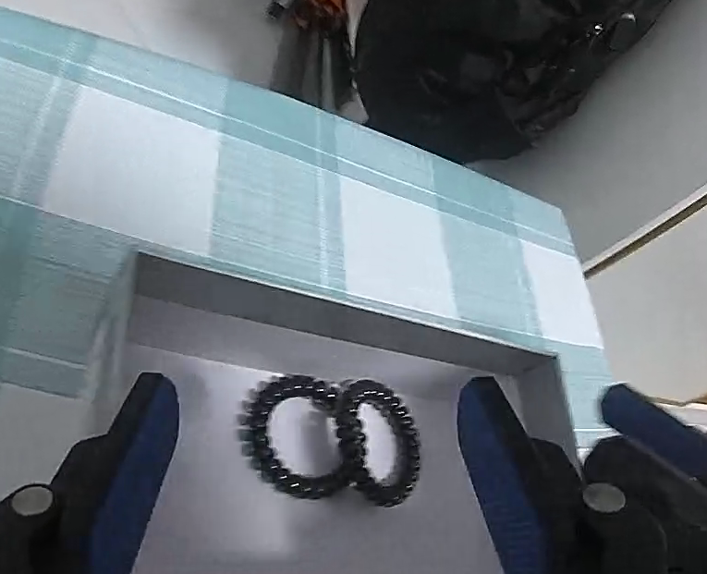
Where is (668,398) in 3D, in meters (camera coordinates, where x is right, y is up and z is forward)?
(0.653, -0.238, 1.036)

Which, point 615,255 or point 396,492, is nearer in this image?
point 396,492

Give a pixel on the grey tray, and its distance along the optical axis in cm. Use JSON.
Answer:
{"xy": [344, 309], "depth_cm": 18.7}

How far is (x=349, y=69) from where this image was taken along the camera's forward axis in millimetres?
974

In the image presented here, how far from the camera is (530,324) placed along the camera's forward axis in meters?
0.343

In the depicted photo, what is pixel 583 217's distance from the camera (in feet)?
1.691

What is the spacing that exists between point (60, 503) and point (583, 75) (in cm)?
52.1

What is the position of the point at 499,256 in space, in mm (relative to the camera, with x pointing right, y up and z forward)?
(94, 19, 357)

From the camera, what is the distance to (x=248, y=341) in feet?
0.657

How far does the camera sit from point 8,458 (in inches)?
6.04

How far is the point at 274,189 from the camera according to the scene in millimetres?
275

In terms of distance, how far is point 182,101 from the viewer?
26.6 cm

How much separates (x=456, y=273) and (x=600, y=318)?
0.384 meters

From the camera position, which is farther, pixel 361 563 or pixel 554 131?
pixel 554 131

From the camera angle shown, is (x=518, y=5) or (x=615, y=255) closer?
(x=518, y=5)

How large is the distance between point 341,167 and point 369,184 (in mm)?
19

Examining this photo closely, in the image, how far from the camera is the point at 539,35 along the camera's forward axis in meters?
0.439

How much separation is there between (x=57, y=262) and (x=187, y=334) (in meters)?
0.059
